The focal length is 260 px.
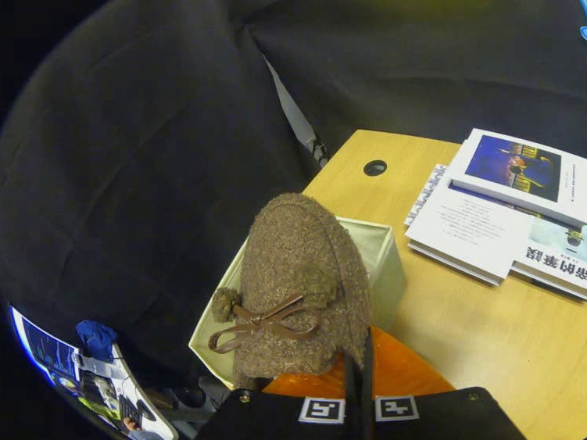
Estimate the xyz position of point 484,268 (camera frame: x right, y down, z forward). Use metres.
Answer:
(0.240, 0.072, 0.255)

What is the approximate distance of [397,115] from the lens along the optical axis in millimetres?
619

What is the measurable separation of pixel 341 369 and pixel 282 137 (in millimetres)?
969

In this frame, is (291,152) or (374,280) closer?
(374,280)

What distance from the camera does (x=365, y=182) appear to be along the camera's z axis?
1.901 feet

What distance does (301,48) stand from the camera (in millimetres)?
624

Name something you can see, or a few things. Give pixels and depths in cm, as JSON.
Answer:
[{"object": "open cream storage box", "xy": [382, 249], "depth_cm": 25.1}, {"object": "wooden table", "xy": [517, 344], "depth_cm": 21.4}, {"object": "fuzzy brown shoe", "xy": [302, 282], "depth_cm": 11.9}]

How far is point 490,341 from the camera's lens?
0.242m

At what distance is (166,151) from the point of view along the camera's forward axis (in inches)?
28.93

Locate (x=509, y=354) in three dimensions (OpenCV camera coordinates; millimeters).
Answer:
(282, 220, 212)

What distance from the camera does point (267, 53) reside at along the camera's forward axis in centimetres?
73.0

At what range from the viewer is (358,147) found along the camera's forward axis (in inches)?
27.37

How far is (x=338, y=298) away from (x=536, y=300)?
0.360 metres

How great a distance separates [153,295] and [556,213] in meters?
1.148

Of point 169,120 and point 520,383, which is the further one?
point 169,120

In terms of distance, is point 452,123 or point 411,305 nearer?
point 411,305

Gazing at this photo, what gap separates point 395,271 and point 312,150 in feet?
2.896

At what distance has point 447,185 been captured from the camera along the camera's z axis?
0.363 m
